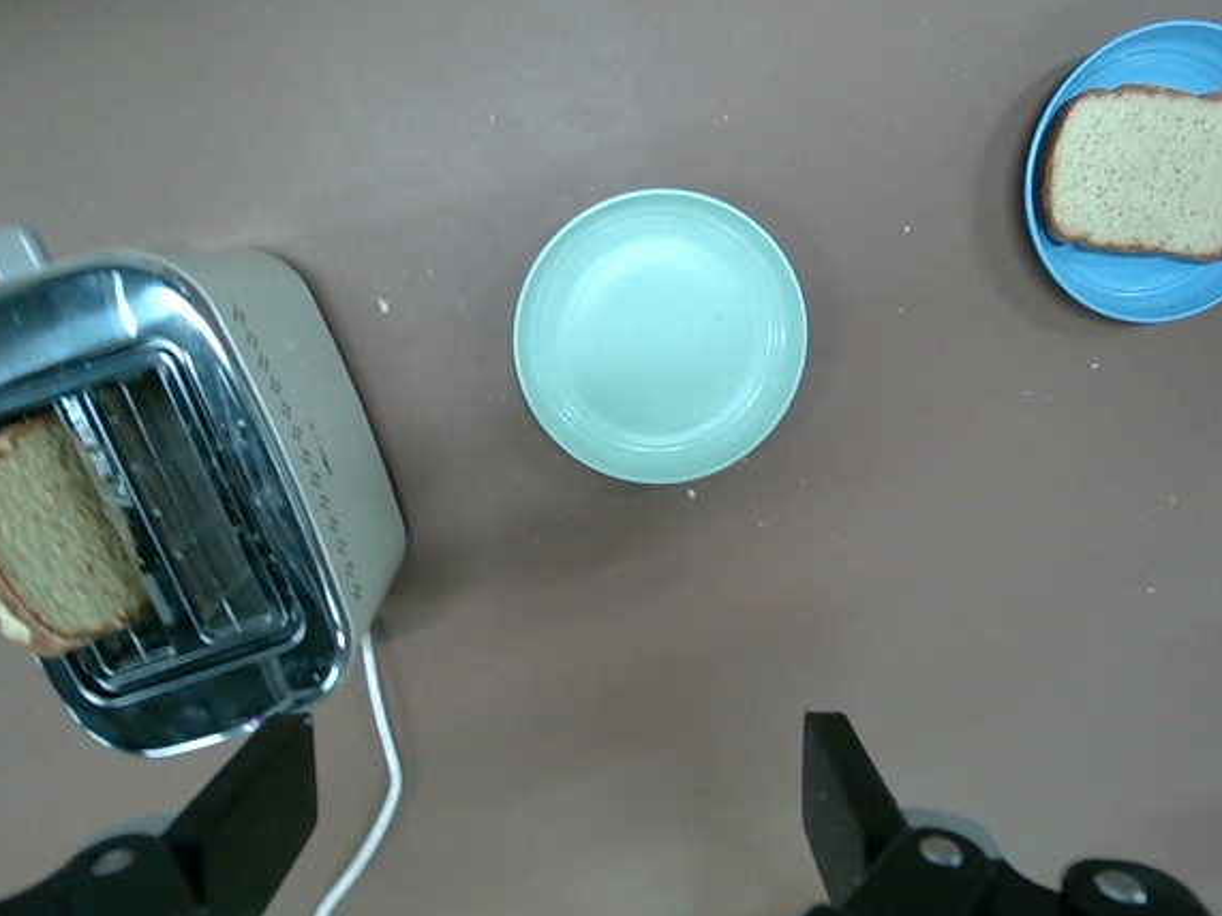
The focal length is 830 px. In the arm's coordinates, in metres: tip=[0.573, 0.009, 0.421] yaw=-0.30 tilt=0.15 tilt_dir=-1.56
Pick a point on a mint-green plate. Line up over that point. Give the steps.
Mint-green plate: at (662, 319)
Going straight down, the gripper lands at: (571, 365)
Gap right in the picture ≈ 0.064 m
Gap up in the picture ≈ 0.029 m
Picture right, in the arm's axes = (cos(yaw), sin(yaw)) = (cos(-0.30), sin(-0.30)) = (0.955, -0.296)
Picture up, in the arm's axes = (-sin(yaw), cos(yaw)) = (0.296, 0.955)
Move = gap right × picture right + gap up × picture up = 0.064 × (0.955, -0.296) + 0.029 × (0.296, 0.955) = (0.070, 0.009) m
Goal = tip + move = (0.573, 0.009) + (0.070, 0.009) = (0.643, 0.018) m
Length of the move = √(0.070² + 0.009²) = 0.071 m
Lined up before the move (within 0.02 m)? 0.071 ≥ 0.02, so no
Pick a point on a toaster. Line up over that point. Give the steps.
Toaster: at (191, 369)
Going straight down, the gripper lands at: (571, 365)
Gap right in the picture ≈ -0.177 m
Gap up in the picture ≈ 0.034 m
Picture right, in the arm's axes = (cos(yaw), sin(yaw)) = (cos(-0.30), sin(-0.30)) = (0.955, -0.296)
Picture up, in the arm's axes = (-sin(yaw), cos(yaw)) = (0.296, 0.955)
Move = gap right × picture right + gap up × picture up = -0.177 × (0.955, -0.296) + 0.034 × (0.296, 0.955) = (-0.159, 0.085) m
Goal = tip + move = (0.573, 0.009) + (-0.159, 0.085) = (0.414, 0.094) m
Length of the move = √((-0.159)² + 0.085²) = 0.180 m
Lined up before the move (within 0.02 m)? 0.180 ≥ 0.02, so no
